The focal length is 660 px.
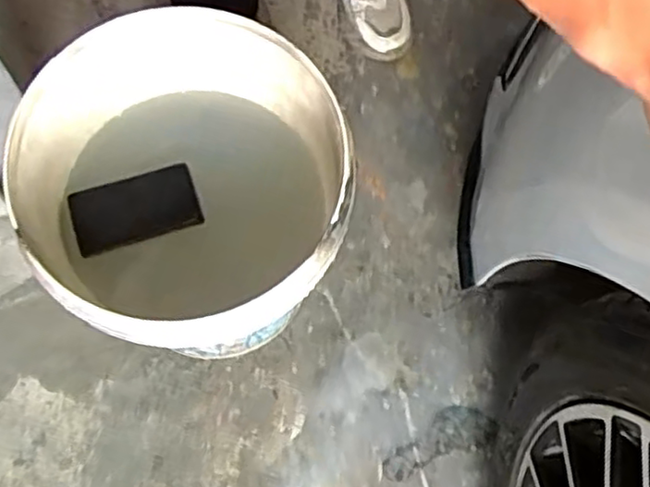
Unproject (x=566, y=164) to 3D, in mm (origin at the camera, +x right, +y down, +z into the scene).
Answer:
(197, -65, 553)

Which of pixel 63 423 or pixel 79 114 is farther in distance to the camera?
pixel 63 423

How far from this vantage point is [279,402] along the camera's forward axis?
33.26 inches

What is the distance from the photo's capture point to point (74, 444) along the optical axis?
0.81 meters

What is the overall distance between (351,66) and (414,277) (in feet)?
1.07

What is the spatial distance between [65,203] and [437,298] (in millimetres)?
492

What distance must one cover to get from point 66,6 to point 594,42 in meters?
0.87

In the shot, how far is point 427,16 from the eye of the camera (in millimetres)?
1016

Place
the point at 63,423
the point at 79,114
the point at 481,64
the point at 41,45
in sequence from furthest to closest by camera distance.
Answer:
the point at 481,64
the point at 41,45
the point at 63,423
the point at 79,114

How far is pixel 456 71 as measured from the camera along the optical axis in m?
1.00

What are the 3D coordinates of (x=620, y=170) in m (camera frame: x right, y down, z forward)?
(0.233, -0.058, 0.535)

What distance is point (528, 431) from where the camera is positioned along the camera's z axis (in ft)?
2.16

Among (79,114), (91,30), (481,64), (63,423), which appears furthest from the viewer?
(481,64)

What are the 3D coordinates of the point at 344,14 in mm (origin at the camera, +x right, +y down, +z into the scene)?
(28, -349, 1010)

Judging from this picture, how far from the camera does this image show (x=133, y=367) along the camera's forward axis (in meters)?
0.83

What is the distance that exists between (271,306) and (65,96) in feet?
0.94

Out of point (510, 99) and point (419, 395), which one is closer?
point (510, 99)

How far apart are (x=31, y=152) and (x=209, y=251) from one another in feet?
1.50

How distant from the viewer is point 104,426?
0.81 meters

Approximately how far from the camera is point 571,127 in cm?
54.1

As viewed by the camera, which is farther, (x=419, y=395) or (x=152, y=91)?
(x=419, y=395)

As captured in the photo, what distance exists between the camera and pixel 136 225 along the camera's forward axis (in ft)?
2.15

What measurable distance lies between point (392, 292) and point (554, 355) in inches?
12.68
